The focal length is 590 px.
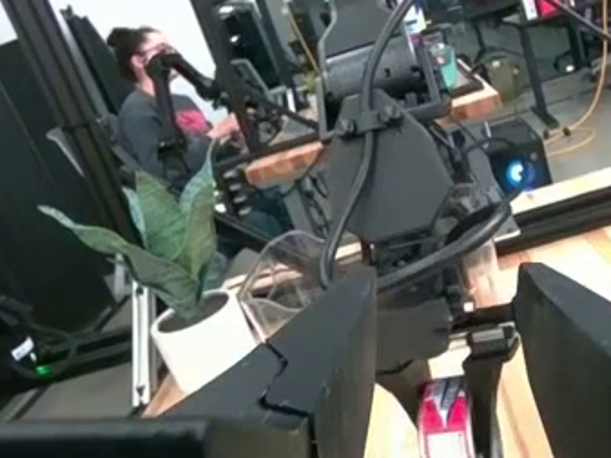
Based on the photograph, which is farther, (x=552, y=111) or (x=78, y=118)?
(x=552, y=111)

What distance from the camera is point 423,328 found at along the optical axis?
0.304m

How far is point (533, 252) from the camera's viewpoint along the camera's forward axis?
0.664m

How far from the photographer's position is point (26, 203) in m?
2.981

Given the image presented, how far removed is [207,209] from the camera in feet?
2.082

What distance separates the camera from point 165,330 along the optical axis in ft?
2.227

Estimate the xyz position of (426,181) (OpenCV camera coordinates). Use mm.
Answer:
(60, -23, 286)

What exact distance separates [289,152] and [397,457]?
55.69 inches

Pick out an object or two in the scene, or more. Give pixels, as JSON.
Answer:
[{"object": "seated person", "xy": [138, 120]}]

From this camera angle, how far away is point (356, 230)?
297 mm

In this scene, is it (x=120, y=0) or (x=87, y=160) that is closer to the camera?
(x=87, y=160)

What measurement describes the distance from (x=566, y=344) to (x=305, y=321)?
0.119 feet

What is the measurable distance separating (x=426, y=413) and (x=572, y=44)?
458.3 cm

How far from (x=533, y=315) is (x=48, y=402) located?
2.724 ft

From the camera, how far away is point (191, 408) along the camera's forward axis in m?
0.064

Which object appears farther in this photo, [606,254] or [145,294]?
[145,294]

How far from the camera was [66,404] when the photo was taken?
2.575 ft

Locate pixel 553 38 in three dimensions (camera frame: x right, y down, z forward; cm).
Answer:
(189.6, -145.8, 422.7)
